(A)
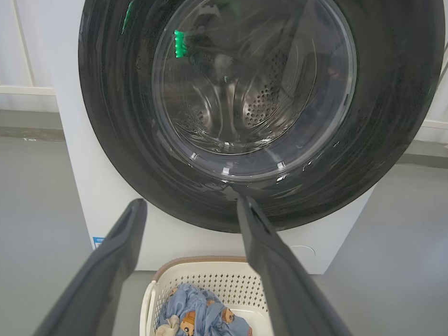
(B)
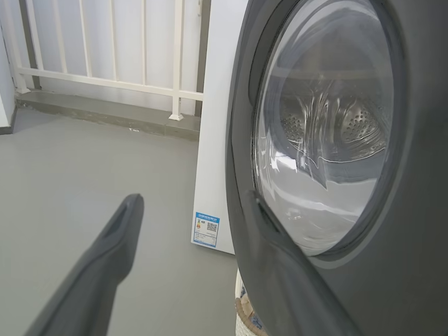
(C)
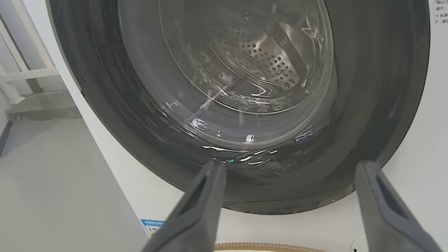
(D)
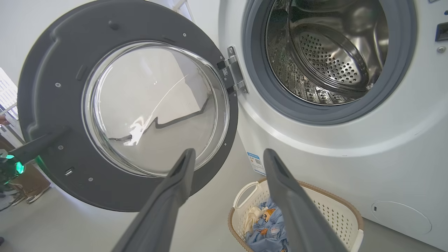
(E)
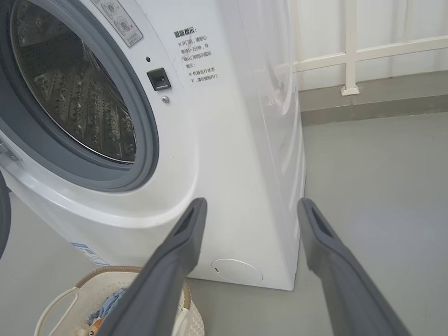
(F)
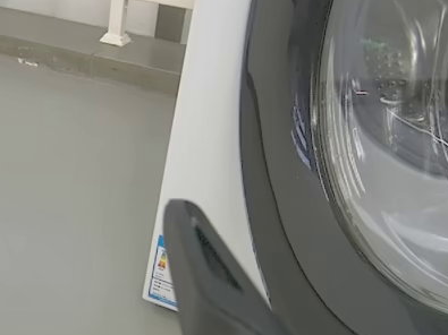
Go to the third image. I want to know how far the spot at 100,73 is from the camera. About 476 millimetres.
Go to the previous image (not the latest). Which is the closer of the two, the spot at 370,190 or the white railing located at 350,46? Looks like the spot at 370,190.
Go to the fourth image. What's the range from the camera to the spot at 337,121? Looks like 352 millimetres.
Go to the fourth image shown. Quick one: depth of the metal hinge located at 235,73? Looks like 472 millimetres.
